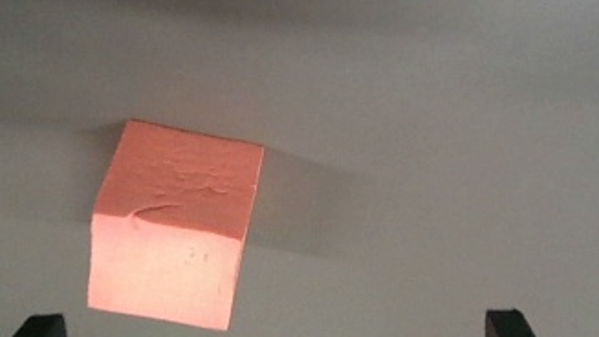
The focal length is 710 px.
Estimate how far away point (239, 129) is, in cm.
32.6
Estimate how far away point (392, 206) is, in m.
0.346
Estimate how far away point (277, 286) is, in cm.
38.3
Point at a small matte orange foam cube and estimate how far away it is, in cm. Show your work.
Location: (171, 215)
Endpoints: (151, 317), (188, 132)
Size in pixels = √((188 − 151)² + (317 − 132)²) = 189 px
Real size ≈ 8.2 cm
Distance = focal length × real size ÷ size in pixels = 710 × 8.2 ÷ 189 = 30.8 cm
